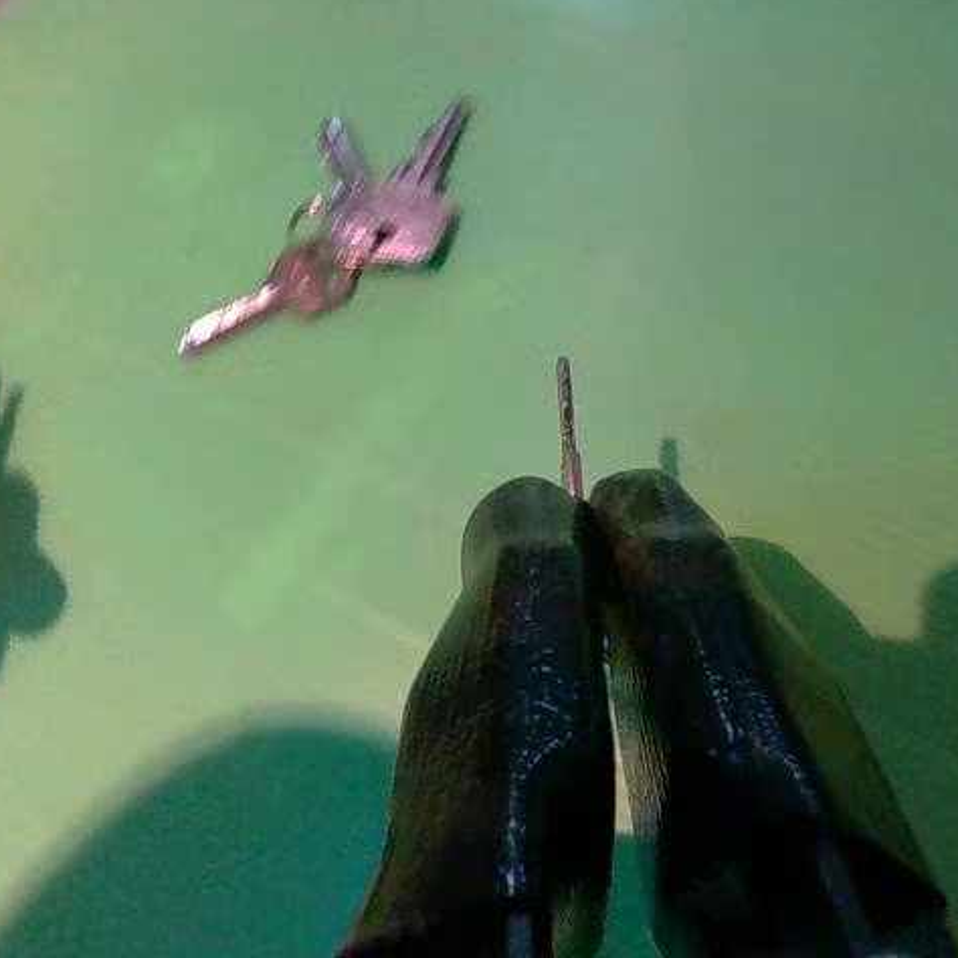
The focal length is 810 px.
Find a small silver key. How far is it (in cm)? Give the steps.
Position in the image: (308, 285)
Edges: (181, 342), (337, 264)
Apparent span = √((337 - 181)² + (342 - 264)²) = 174 px
True span ≈ 3.6 cm
Depth = focal length · true span / apparent span = 810 · 3.6 / 174 = 16.8 cm
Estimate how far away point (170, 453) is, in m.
0.15
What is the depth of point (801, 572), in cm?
12.1
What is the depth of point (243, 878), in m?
0.12
